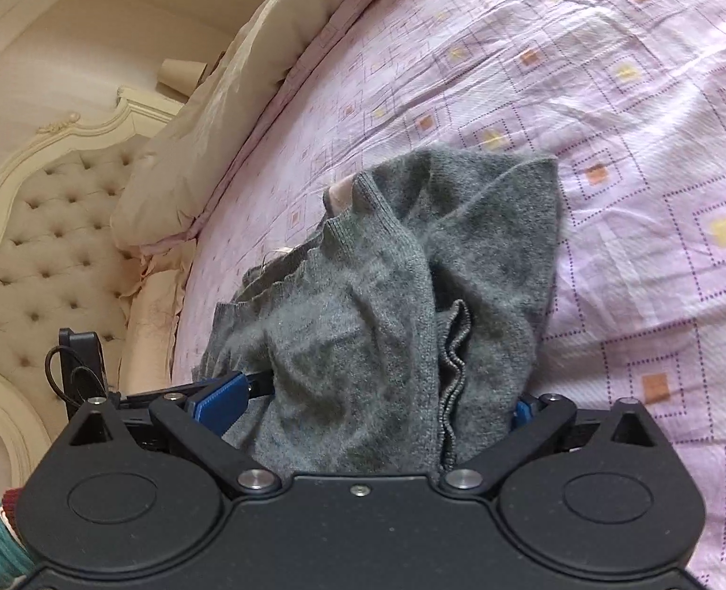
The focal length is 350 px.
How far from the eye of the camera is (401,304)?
0.138 meters

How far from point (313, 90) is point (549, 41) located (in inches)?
14.10

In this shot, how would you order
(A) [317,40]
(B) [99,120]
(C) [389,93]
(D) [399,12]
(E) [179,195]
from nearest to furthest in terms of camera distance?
(C) [389,93], (D) [399,12], (A) [317,40], (E) [179,195], (B) [99,120]

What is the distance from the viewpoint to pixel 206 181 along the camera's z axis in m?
0.666

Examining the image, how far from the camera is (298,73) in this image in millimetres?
465

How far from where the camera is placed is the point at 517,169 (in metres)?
0.126

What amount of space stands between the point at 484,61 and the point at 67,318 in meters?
1.301

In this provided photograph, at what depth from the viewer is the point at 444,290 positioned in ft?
0.426

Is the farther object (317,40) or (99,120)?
(99,120)

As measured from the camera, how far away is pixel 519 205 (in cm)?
12.4

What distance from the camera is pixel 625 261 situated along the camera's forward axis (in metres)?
0.097

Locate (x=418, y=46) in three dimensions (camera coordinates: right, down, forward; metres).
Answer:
(0.045, -0.203, 0.233)

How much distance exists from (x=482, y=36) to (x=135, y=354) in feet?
3.100

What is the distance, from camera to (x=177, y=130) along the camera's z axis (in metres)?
0.929

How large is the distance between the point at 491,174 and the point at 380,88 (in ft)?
0.560

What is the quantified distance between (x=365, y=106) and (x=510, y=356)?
25.4 centimetres

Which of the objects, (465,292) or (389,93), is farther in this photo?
(389,93)

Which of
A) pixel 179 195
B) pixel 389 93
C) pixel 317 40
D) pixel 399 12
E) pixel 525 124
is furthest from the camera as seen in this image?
pixel 179 195

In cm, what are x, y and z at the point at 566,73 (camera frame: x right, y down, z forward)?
(9.9, -10.7, 12.4)

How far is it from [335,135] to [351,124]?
2.7 centimetres

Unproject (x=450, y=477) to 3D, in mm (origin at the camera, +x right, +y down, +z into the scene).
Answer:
(16, 33, 57)

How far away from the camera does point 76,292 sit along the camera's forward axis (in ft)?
3.022

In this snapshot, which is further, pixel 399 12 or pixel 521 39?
pixel 399 12
